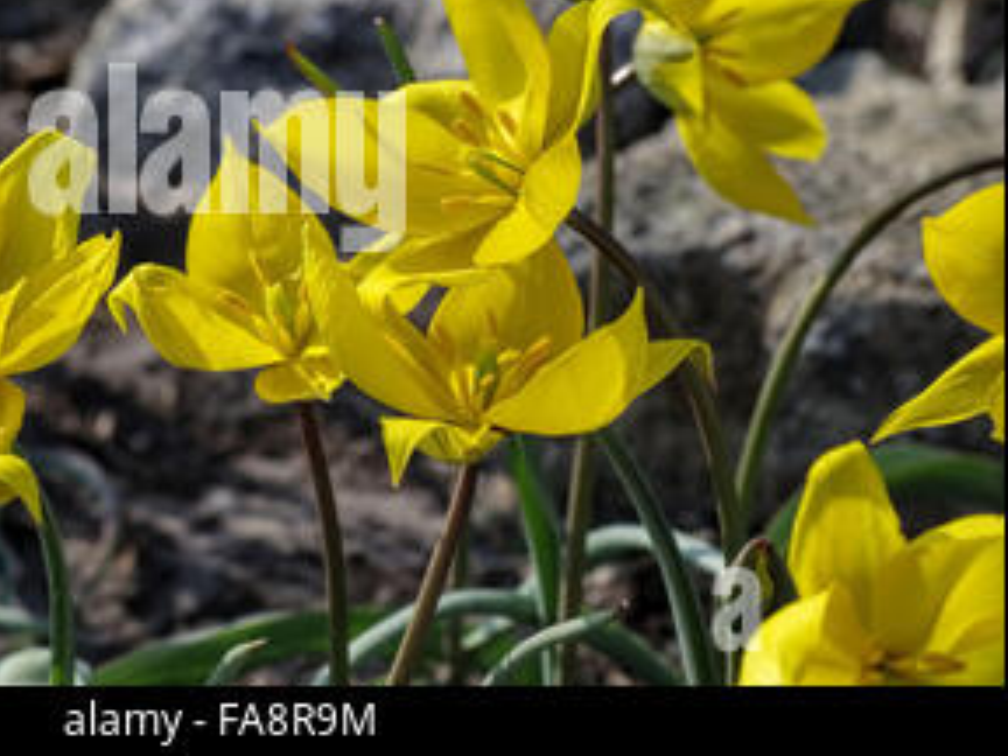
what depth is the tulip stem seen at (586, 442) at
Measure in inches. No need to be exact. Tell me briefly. Approximately 26 inches.
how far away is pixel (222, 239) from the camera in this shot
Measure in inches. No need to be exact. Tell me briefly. 24 inches.
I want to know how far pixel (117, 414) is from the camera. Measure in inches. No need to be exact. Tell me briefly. About 39 inches.
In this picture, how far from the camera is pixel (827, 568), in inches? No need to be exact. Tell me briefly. Somewhere near 21 inches.
